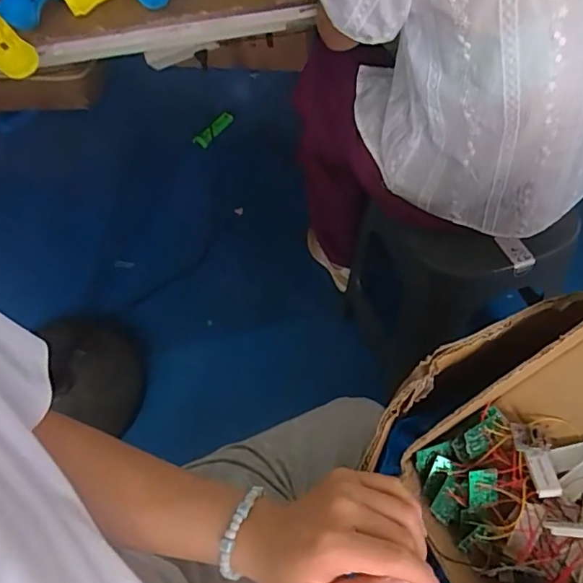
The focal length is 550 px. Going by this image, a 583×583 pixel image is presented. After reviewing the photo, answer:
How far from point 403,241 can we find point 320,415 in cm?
40.4

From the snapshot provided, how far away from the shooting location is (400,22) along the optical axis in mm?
644

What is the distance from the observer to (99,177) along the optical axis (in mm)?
2192

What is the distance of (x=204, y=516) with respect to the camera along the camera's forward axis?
40.1 cm

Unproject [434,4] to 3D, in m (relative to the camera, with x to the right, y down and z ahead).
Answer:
(0.164, -0.329, 0.605)

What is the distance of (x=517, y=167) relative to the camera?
702 mm

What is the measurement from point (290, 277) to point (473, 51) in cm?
96.3

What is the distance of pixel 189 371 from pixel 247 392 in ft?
0.54

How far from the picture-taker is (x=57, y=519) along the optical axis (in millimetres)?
309

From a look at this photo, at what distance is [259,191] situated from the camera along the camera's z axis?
206.2 cm

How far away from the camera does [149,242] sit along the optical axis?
2208 millimetres

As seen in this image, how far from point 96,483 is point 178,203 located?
181.4 cm

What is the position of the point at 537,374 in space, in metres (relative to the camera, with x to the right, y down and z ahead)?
(0.239, 0.080, 0.509)

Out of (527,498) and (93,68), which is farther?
(93,68)

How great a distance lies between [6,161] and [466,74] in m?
2.00

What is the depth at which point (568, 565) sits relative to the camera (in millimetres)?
449

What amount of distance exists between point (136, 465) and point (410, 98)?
0.63m

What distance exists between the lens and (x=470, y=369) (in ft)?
1.80

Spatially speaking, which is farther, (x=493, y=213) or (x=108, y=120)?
(x=108, y=120)

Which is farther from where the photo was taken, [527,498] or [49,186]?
[49,186]

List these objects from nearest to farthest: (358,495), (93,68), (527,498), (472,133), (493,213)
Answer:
(358,495), (527,498), (472,133), (493,213), (93,68)

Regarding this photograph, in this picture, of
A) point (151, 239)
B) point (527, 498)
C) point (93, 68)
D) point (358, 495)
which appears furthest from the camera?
point (151, 239)

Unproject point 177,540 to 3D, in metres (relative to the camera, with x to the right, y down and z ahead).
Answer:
(-0.079, 0.175, 0.401)
